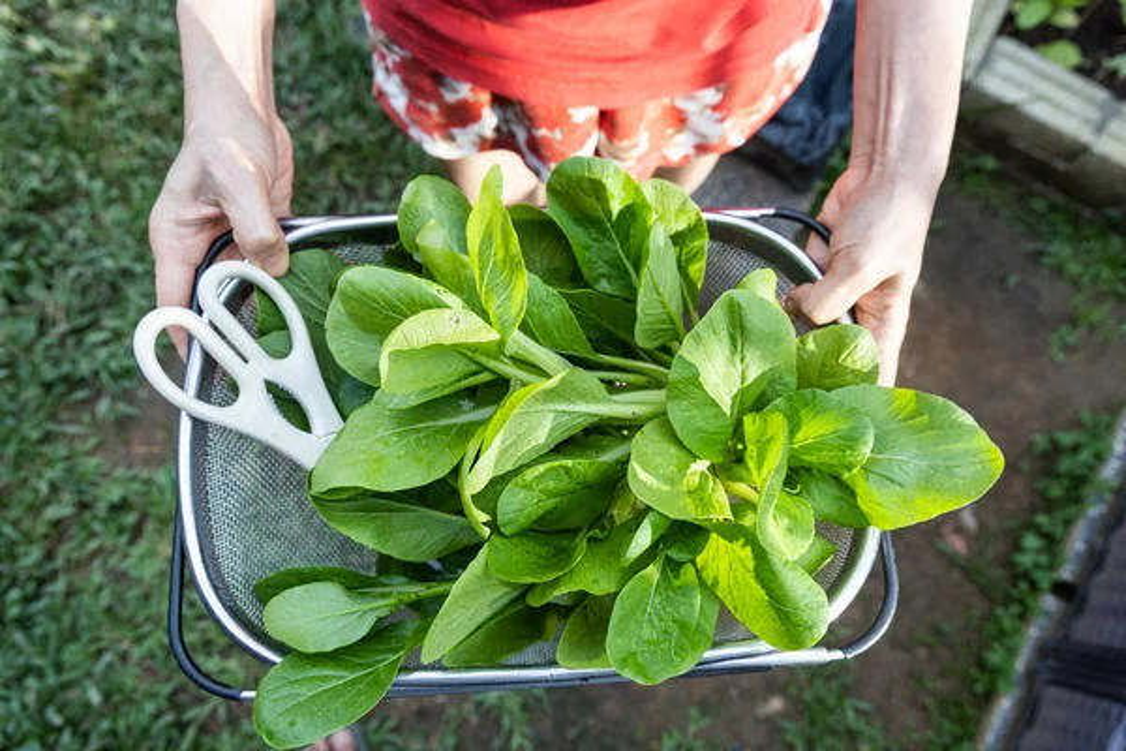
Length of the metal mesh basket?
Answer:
about 33.0 centimeters
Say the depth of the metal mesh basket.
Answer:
about 65.7 centimeters
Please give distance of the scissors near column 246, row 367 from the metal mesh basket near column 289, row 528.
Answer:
about 8.5 centimeters
